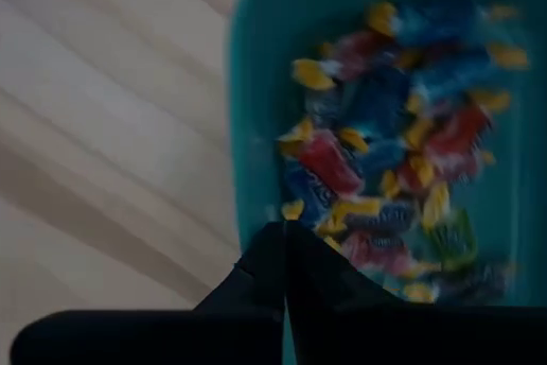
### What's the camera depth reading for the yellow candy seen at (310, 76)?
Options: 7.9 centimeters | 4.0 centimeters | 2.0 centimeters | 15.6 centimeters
15.6 centimeters

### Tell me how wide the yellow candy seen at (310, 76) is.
1.5 centimeters

